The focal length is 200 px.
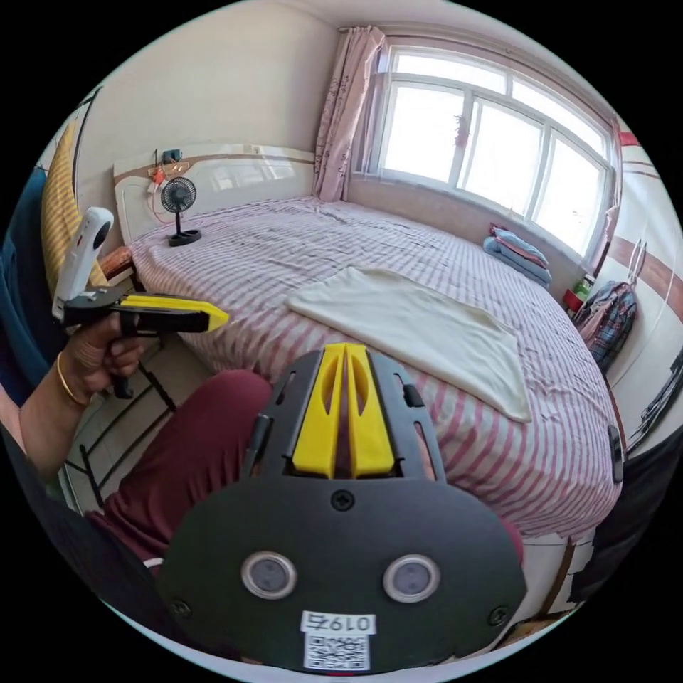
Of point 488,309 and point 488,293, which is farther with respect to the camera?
point 488,293

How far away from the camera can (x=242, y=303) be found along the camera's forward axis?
0.51 meters

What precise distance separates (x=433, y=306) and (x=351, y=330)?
0.33 meters

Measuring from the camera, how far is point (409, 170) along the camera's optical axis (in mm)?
2045

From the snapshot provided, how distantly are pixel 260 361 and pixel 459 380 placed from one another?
0.45 m

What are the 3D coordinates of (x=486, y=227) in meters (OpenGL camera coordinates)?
(1.704, 1.421, -1.782)

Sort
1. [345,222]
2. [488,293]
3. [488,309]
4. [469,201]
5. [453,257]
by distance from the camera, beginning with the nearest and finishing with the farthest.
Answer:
[488,309], [488,293], [453,257], [345,222], [469,201]

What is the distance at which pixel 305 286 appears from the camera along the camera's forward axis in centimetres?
58.0

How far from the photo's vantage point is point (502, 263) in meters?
1.36

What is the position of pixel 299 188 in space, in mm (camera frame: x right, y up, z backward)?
(-586, 2035, -2069)

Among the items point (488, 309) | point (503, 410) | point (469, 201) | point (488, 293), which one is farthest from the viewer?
point (469, 201)

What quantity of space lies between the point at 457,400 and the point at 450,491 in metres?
0.37

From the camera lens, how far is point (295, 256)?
79.0 cm

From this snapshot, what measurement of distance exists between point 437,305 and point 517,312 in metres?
0.53

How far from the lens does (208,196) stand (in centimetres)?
121.7

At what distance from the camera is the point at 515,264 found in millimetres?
1373

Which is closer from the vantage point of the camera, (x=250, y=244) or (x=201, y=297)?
(x=201, y=297)

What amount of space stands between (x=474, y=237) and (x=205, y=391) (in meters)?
2.83

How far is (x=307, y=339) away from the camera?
432mm

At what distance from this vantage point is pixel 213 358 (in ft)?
1.90

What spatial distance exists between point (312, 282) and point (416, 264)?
1.880 ft

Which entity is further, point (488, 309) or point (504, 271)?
point (504, 271)

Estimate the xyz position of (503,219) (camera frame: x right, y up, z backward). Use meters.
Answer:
(1.881, 1.493, -1.617)
